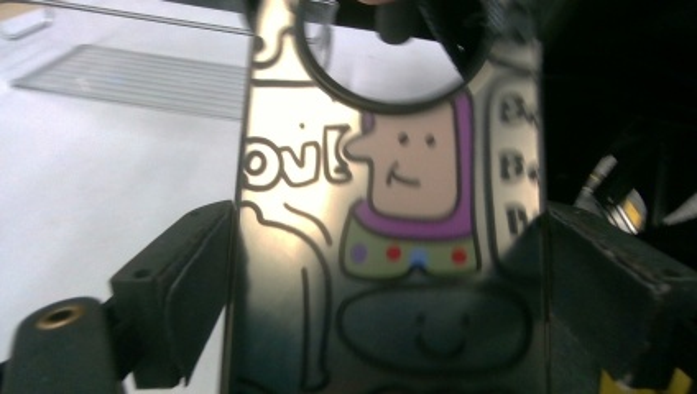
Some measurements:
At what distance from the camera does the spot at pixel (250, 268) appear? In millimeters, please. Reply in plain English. 81 mm or so.
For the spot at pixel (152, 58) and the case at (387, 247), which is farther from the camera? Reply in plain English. Farther: the spot at pixel (152, 58)
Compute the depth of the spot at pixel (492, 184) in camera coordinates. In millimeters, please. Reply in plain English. Somewhere near 82 mm.
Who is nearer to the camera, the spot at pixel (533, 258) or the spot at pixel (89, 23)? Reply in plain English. the spot at pixel (533, 258)
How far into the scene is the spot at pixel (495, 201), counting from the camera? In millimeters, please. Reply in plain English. Looks like 82 mm.
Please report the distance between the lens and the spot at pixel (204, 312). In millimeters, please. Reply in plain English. Somewhere near 72 mm.
